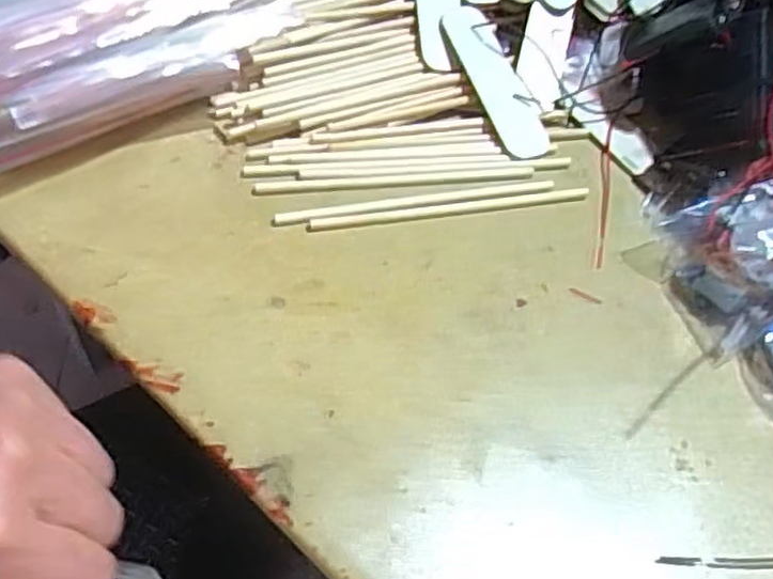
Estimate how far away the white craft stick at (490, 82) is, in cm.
42.2
